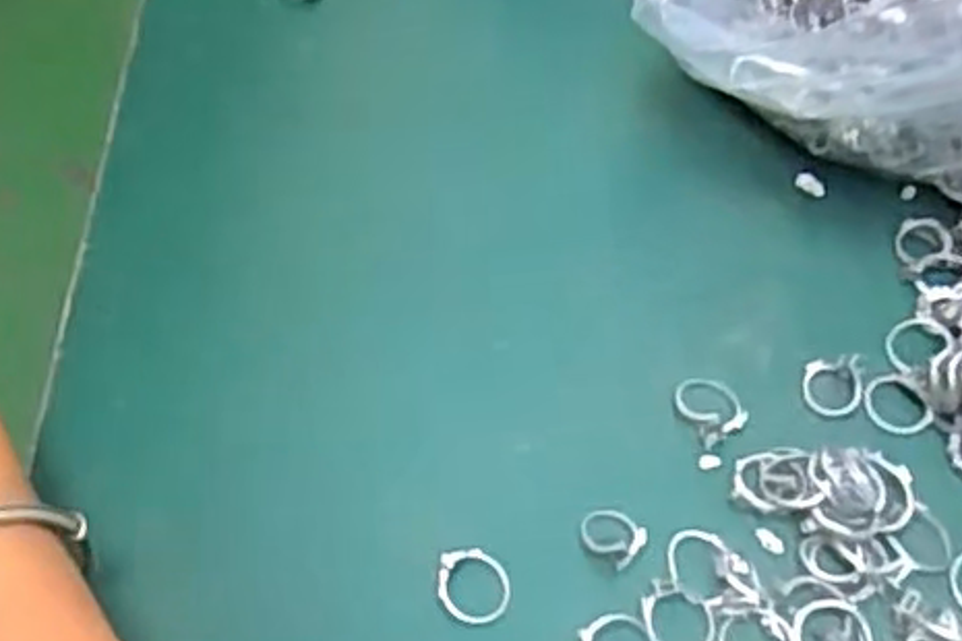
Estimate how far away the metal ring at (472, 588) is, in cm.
34.4
